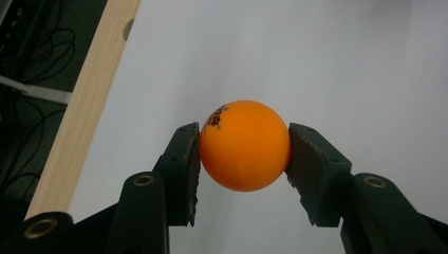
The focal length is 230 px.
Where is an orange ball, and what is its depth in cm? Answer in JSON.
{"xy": [244, 144], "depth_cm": 7.8}
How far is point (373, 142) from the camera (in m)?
0.25
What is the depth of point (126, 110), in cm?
33.8
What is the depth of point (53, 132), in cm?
126.5
